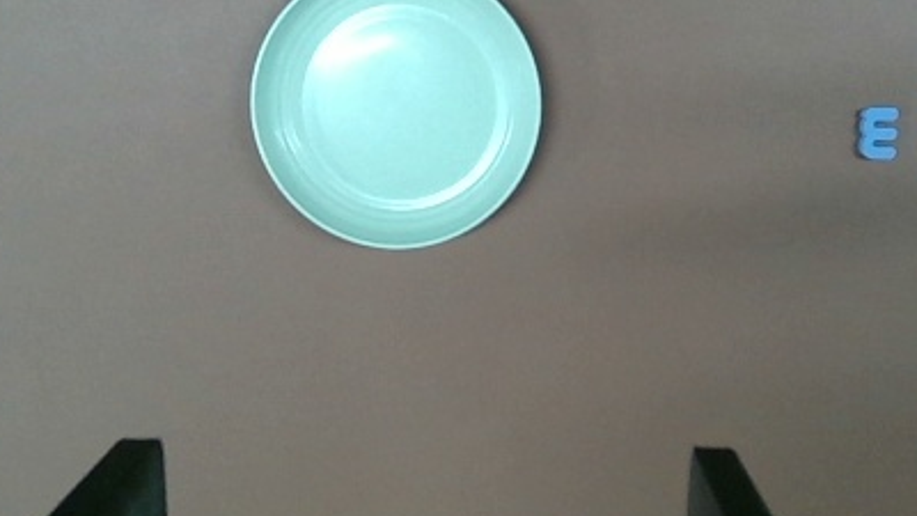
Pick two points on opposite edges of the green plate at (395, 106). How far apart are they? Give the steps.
True span ≈ 20.1 cm
Edge pixels: (251, 104), (542, 104)
Span in pixels = 542 − 251 = 291 px
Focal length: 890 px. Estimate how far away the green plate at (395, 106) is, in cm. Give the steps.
Depth = focal length × true span ÷ span in pixels = 890 × 20.1 ÷ 291 = 61.5 cm
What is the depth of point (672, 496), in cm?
67.1
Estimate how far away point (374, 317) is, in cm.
65.5
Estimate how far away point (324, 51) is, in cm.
62.1
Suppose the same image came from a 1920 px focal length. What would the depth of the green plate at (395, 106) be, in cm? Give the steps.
Depth = focal length × true span ÷ span in pixels = 1920 × 20.1 ÷ 291 = 132.6 cm
